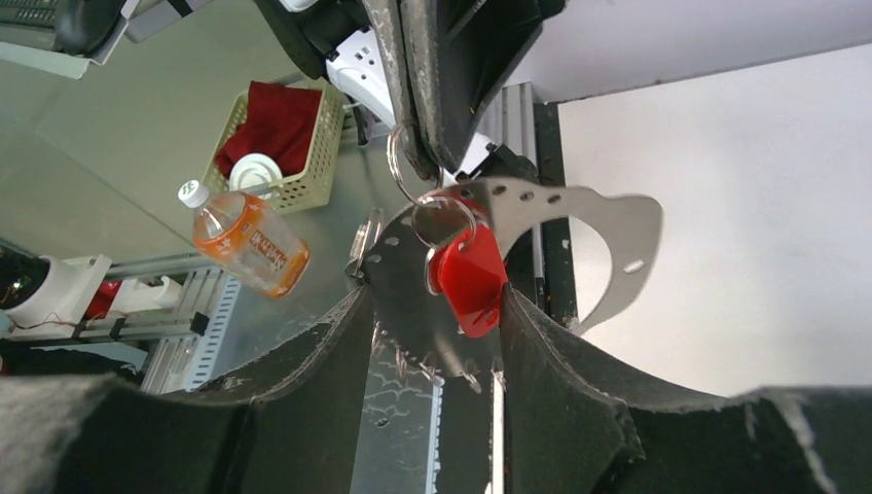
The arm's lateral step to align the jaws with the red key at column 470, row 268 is 10 millimetres right.
